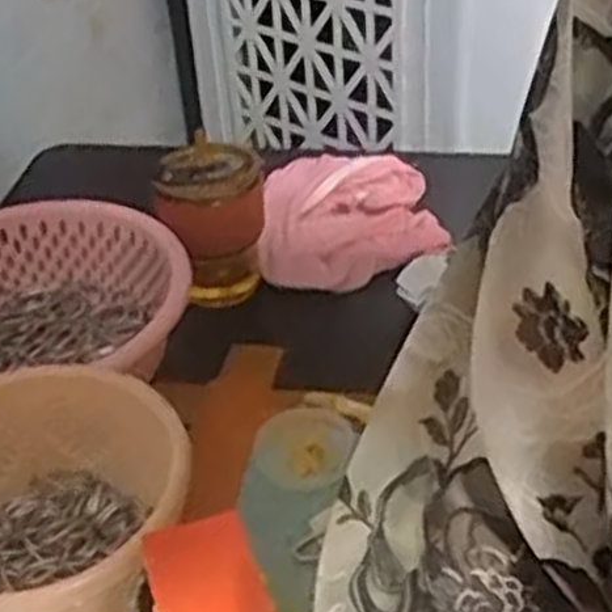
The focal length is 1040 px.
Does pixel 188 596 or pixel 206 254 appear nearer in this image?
pixel 188 596

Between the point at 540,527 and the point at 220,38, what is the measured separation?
3.266 ft

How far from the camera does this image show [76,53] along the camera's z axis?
1135 millimetres

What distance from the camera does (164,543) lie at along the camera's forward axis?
1.597ft

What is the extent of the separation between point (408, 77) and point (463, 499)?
2.607 feet

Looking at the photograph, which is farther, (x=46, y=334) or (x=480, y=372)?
(x=46, y=334)

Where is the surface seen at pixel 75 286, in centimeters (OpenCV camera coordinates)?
(-18.4, -1.6, 82.2)

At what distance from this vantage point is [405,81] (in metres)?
1.11

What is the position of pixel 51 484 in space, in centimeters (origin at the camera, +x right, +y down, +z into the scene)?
(-16.2, 11.3, 65.3)

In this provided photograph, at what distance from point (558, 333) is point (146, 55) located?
106.8 cm

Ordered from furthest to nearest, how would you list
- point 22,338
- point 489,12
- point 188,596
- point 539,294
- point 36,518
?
point 489,12, point 22,338, point 36,518, point 188,596, point 539,294

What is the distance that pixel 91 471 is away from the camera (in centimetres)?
65.8

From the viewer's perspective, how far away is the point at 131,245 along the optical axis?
2.605 ft

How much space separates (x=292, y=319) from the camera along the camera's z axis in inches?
31.56

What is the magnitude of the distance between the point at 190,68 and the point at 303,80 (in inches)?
8.75

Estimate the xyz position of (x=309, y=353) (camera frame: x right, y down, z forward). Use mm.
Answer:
(3, 35, 773)

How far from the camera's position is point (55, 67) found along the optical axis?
1091 mm

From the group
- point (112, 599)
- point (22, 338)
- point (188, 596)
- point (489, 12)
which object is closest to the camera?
point (188, 596)

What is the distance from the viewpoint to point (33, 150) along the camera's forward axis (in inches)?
42.49

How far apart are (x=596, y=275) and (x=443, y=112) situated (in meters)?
0.81

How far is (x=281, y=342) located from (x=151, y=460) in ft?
0.54

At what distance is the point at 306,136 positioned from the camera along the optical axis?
1227 mm

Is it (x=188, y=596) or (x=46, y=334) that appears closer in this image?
(x=188, y=596)
